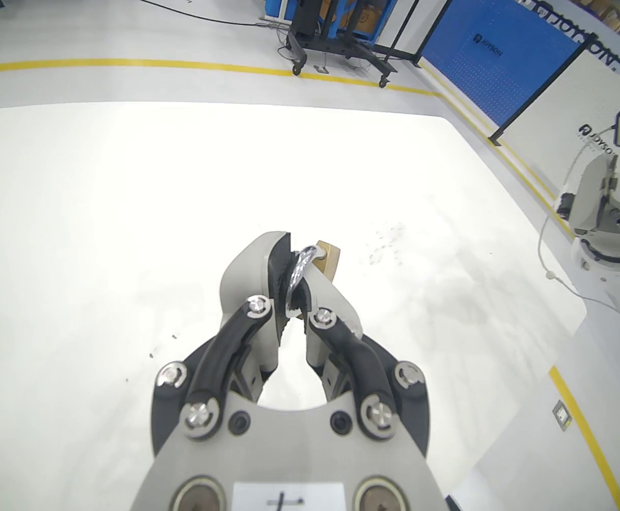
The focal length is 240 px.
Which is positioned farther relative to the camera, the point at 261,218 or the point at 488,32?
the point at 488,32

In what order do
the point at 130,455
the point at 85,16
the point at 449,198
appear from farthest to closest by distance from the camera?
the point at 85,16
the point at 449,198
the point at 130,455

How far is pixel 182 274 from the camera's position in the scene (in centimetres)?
23.9

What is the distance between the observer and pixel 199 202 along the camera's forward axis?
0.282m

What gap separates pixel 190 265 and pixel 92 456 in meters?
0.172

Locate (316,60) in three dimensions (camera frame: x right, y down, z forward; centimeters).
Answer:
(5.8, -177.4, 214.9)

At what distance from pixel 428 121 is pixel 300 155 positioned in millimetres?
433

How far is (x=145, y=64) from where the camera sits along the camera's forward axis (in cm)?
139.1

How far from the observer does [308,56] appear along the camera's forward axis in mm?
2144

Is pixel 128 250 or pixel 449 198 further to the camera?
pixel 449 198

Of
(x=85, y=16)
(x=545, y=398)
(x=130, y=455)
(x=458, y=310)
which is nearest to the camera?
(x=130, y=455)

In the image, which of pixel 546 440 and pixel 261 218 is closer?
pixel 261 218

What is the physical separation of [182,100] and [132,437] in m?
1.709

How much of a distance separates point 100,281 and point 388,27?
350.6 cm

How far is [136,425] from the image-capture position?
0.176m

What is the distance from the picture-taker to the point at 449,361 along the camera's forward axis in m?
0.317

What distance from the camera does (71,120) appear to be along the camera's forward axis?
26.4 centimetres

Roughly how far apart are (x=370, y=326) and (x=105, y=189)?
0.341 m

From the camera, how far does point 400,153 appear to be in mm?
498

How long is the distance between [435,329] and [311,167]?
0.968ft

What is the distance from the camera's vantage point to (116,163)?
263mm

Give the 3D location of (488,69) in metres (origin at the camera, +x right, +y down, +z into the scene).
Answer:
(1.832, -1.897, 2.396)

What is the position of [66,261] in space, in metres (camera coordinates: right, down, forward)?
(-0.227, 0.005, 0.203)
